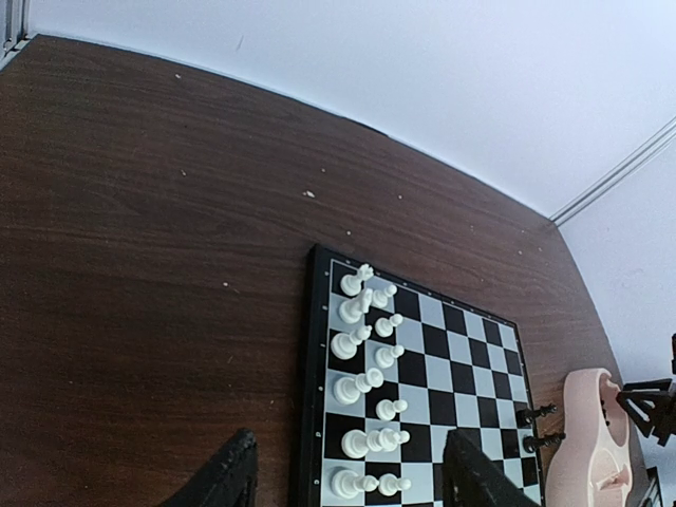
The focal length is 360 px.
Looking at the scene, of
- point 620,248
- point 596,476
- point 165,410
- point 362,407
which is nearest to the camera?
point 165,410

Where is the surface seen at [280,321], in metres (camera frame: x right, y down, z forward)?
(-0.050, 0.043, 0.259)

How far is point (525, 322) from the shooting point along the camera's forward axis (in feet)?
1.52

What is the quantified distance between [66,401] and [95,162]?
0.19m

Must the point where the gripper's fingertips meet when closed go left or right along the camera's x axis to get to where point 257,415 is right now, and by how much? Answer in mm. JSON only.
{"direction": "left", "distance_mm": 60}

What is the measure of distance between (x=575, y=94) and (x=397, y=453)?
66.5cm

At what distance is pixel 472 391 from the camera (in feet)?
1.01

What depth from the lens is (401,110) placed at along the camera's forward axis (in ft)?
1.70

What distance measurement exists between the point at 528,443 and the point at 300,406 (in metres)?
0.25

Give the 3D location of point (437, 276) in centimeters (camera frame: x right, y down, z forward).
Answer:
(10.3, 1.4, 39.7)

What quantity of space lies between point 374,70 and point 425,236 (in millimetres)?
247

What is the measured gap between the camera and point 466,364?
0.32m

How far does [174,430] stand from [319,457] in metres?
0.09

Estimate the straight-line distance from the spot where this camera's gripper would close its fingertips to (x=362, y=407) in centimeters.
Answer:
15.3

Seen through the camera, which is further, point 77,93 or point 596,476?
point 596,476

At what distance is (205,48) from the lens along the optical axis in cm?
37.0

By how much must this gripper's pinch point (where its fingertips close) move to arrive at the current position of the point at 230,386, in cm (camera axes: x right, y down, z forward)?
(-7.7, 2.6, 11.9)

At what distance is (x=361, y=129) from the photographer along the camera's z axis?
488mm

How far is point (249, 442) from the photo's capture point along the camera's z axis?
0.09 m

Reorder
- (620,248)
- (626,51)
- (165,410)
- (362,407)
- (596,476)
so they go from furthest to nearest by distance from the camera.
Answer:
(620,248) > (626,51) > (596,476) > (362,407) > (165,410)

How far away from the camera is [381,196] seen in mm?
418

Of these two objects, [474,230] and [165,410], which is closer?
[165,410]

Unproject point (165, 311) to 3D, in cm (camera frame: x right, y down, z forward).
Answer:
(-12.1, 3.1, 21.3)

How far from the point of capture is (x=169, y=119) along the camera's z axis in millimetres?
300

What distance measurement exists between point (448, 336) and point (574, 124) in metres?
0.57

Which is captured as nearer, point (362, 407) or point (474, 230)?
point (362, 407)

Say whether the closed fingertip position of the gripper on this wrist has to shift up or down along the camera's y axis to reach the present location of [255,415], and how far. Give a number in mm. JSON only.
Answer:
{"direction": "down", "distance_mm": 45}
